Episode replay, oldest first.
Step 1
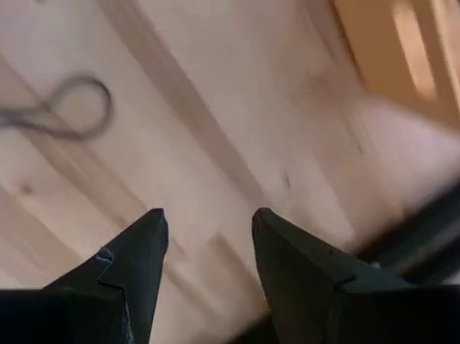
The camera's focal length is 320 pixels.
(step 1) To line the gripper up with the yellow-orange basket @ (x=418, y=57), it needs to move 10.0 centimetres to the right.
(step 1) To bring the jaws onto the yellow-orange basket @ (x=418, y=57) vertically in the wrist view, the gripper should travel 5.4 centimetres up.
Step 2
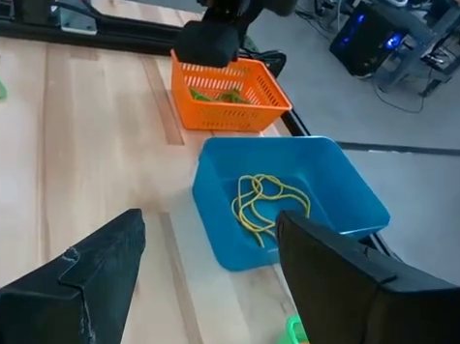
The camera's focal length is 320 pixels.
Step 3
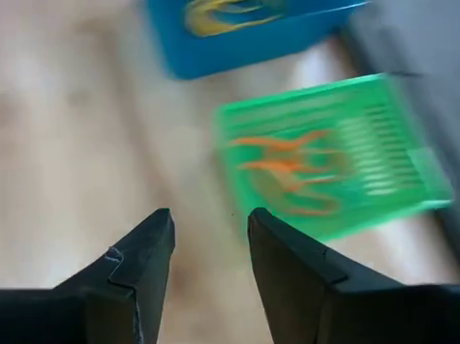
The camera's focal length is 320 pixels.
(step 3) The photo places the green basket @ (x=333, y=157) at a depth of 28.6 centimetres.
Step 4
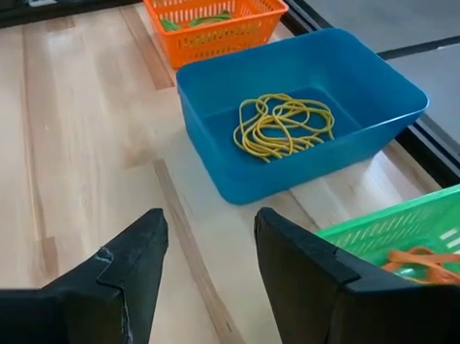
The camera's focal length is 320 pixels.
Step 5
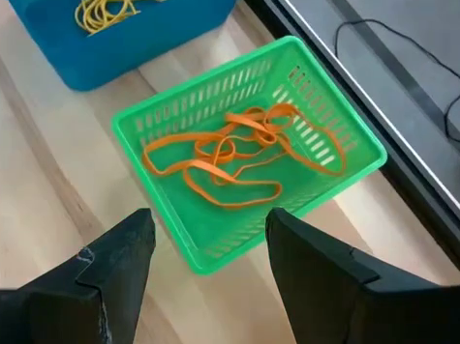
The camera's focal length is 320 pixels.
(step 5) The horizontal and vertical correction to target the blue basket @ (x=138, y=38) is 4.6 centimetres to the left and 6.5 centimetres up.
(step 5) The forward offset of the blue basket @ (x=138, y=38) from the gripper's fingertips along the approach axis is 16.1 centimetres.
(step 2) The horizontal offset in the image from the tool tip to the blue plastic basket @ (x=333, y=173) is 17.0 centimetres to the right.
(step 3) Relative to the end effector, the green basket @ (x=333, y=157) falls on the right.
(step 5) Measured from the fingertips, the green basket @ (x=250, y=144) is 15.7 centimetres away.
